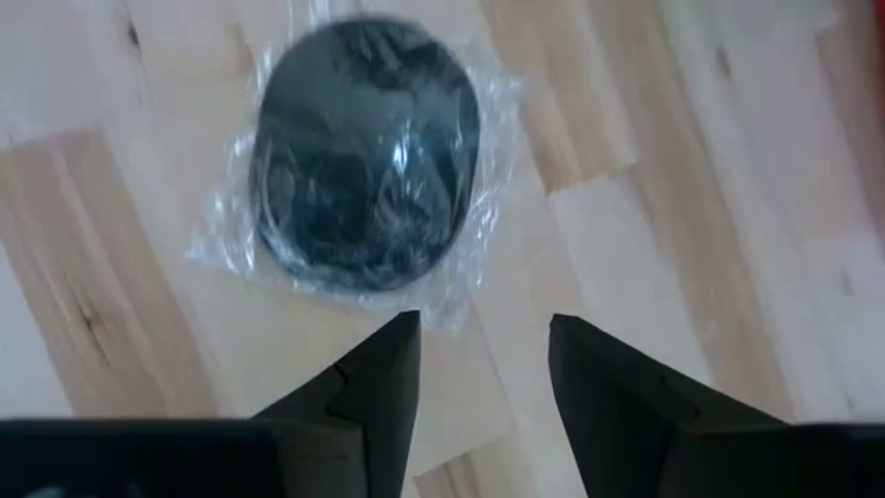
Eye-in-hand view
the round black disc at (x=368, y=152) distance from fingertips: 7.8 cm.
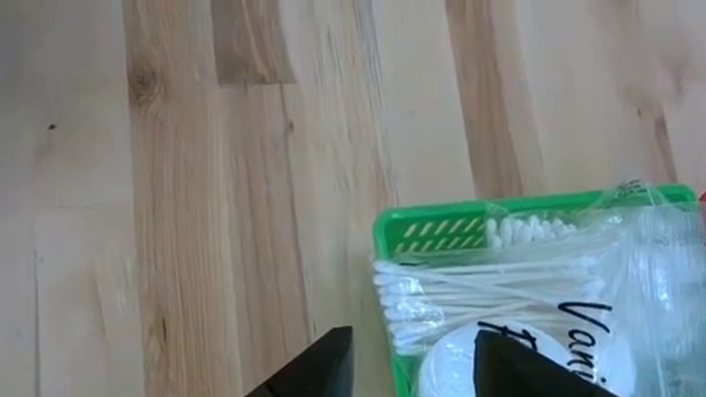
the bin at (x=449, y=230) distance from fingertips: 9.7 cm.
